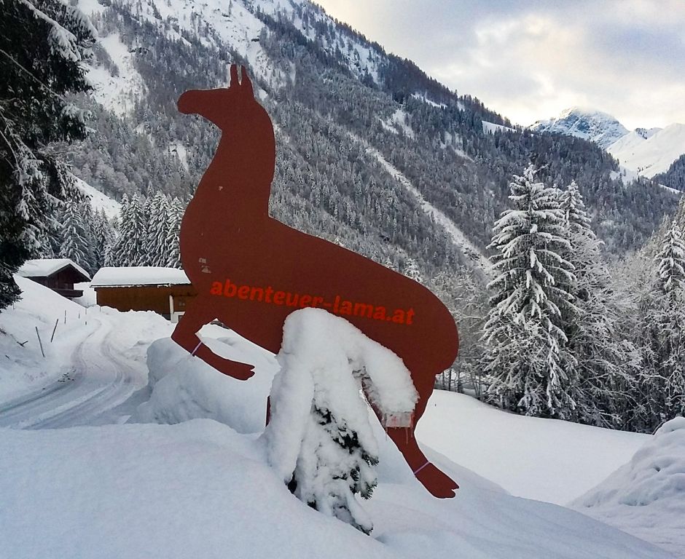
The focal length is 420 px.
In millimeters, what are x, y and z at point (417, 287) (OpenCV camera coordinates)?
(665, 74, 3664)

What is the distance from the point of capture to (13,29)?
23.7 ft

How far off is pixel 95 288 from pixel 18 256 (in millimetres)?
21124

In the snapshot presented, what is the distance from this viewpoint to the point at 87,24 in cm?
828

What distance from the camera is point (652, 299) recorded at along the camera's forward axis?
1989cm

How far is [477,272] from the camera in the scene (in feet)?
210

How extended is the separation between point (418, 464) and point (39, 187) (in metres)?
8.65

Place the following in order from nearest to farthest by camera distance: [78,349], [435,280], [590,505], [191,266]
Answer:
[191,266] < [590,505] < [78,349] < [435,280]

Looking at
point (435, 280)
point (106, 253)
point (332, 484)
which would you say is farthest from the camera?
point (106, 253)

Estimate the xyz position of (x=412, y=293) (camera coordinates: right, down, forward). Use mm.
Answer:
(613, 125, 3658)

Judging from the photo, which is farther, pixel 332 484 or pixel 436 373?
pixel 436 373

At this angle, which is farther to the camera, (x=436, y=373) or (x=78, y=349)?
(x=78, y=349)

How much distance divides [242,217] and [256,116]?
0.91 meters

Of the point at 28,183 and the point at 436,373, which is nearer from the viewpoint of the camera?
the point at 436,373

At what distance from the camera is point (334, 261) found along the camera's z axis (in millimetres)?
3555

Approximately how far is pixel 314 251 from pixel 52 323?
61.4 feet

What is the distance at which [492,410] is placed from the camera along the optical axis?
1727 cm

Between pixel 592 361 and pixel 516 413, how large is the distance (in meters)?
3.94

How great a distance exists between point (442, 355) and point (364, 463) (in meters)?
1.18

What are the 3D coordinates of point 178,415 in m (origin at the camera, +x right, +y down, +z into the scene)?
(-2.28, 1.89, 5.79)

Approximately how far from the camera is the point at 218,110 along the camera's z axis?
3609mm

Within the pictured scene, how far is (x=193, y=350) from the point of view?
12.1 ft

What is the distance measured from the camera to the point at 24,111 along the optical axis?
25.0 feet
